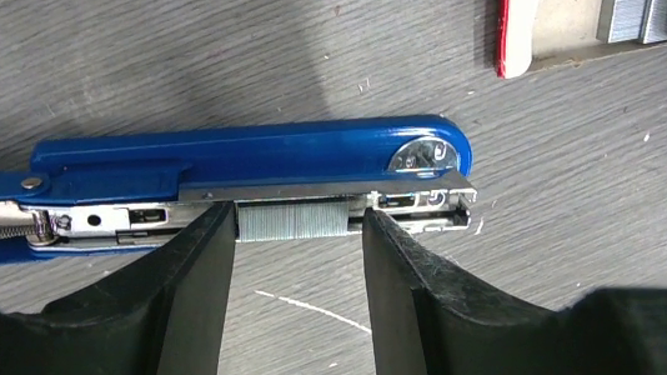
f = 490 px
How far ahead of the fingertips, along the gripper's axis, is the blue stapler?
13 mm

